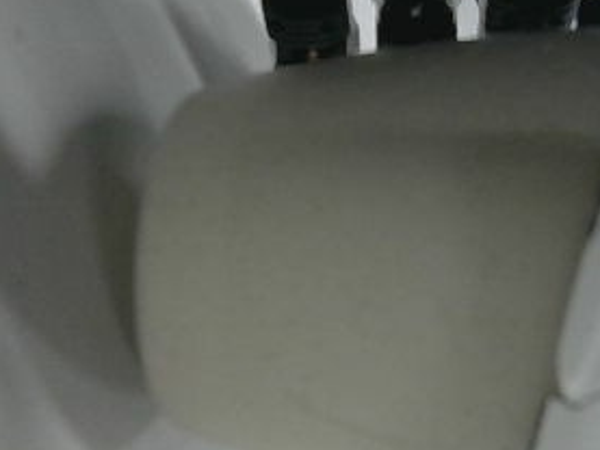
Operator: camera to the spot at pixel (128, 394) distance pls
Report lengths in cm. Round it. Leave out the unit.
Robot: 16
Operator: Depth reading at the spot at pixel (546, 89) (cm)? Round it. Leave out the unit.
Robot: 11
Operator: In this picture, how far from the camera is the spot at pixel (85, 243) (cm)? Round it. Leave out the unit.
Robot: 15
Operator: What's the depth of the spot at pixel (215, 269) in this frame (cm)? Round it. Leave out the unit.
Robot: 13
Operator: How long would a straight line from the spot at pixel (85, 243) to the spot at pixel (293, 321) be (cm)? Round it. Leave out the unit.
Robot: 5
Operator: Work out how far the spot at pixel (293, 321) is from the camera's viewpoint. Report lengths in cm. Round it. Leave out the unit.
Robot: 12
